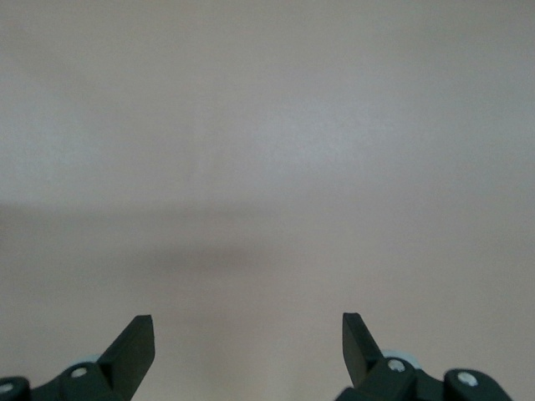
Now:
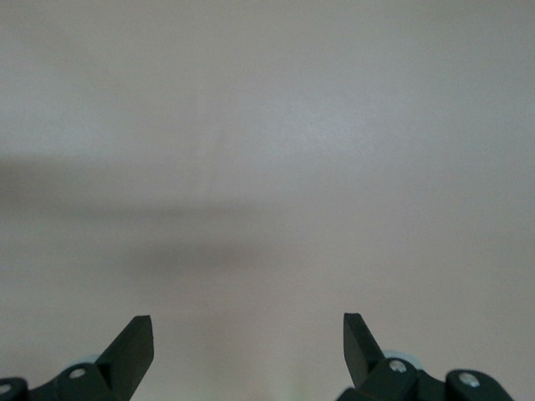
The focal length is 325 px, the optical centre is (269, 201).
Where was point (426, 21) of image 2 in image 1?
[412, 50]
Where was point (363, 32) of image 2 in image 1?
[352, 61]
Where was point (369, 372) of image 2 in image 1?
on the gripper
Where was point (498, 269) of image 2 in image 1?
[487, 285]
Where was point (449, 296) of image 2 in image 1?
[440, 313]
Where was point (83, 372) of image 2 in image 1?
on the gripper
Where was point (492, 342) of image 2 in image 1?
[483, 356]
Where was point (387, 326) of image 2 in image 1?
[380, 342]
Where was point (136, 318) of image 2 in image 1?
on the gripper
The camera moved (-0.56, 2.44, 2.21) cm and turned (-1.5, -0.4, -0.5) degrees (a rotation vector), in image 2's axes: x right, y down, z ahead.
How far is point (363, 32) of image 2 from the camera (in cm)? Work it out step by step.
In image 1: (352, 61)
Lens distortion: small
With the camera's turn undone = (352, 61) rotated by (1.5, 0.4, 0.5) degrees = (357, 51)
Disparity in y = 51 - 32 = 19 px
Pixels from centre = 51 - 201 = -150 px
Depth = (focal length * move down - pixels from centre * move ahead) / disparity = (325 * 2.44 - (-150) * 2.21) / 19 = (793 - (-331.5)) / 19 = 1124.5 / 19 = 59.2 cm
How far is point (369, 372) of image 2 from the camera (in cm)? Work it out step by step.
In image 1: it moves with the camera, so can't triangulate
Estimated depth ~ 11.2 cm
